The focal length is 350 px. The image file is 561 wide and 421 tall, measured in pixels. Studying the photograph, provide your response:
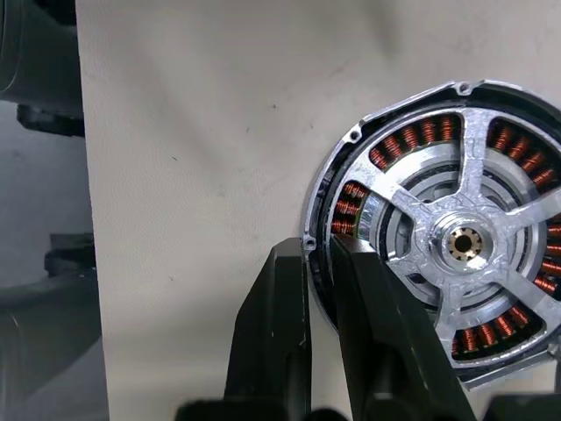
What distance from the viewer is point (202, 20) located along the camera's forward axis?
0.12 m

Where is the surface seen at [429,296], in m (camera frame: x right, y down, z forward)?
(0.047, 0.027, 0.105)

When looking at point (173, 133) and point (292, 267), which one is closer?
point (292, 267)

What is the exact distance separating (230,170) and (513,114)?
9.2 cm

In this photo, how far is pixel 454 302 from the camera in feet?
0.33

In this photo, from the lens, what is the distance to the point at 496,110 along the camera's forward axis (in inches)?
4.00

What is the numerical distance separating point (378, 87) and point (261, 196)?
58 mm

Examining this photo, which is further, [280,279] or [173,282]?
[173,282]

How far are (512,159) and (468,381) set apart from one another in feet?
0.24

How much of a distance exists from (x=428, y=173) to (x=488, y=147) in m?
0.02

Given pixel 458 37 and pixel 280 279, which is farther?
pixel 458 37

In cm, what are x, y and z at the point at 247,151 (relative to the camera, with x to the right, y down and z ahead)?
(-1.1, -2.1, 12.2)

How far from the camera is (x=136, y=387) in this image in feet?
0.40

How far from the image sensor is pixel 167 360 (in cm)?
12.3

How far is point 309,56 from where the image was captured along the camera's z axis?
0.12 metres

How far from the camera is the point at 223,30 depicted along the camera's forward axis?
11.6 centimetres

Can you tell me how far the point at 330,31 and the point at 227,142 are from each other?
0.177 ft

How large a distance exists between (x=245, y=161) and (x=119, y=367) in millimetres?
86

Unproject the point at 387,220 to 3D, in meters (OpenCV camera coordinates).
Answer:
(0.034, 0.003, 0.106)

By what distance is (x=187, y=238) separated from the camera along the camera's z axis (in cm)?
12.2

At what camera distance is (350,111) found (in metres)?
0.12
